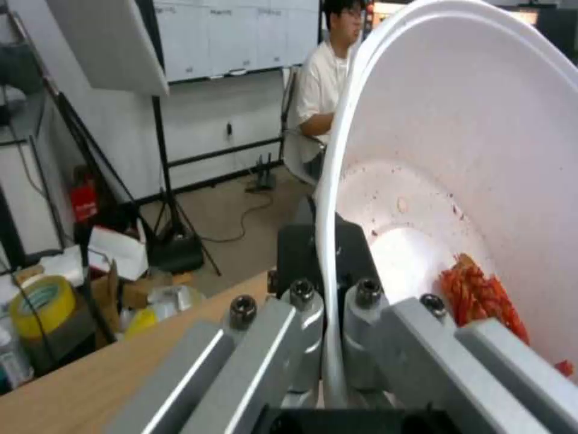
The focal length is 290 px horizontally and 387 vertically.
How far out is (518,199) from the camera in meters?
0.223

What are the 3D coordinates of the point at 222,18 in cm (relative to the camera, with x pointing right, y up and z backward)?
(-56.9, 130.5, -254.8)

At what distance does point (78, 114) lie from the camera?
2296mm

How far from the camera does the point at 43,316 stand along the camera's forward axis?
730mm

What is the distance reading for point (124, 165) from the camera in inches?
102.48

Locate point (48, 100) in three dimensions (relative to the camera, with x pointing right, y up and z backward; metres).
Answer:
(-1.666, 0.617, -2.028)

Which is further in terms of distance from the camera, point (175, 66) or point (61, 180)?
point (175, 66)

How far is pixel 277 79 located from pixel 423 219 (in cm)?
309.9

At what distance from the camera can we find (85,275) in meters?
1.055

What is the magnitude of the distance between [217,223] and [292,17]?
170.8 centimetres

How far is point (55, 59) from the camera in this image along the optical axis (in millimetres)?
2124

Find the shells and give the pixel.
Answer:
(481, 298)

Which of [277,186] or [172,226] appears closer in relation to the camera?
[172,226]

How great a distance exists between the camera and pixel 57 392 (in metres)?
0.488

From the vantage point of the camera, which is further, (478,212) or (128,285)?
(128,285)

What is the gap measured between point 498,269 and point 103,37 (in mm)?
1570

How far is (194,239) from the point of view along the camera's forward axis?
2117 mm

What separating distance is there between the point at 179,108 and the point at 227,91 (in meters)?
0.476
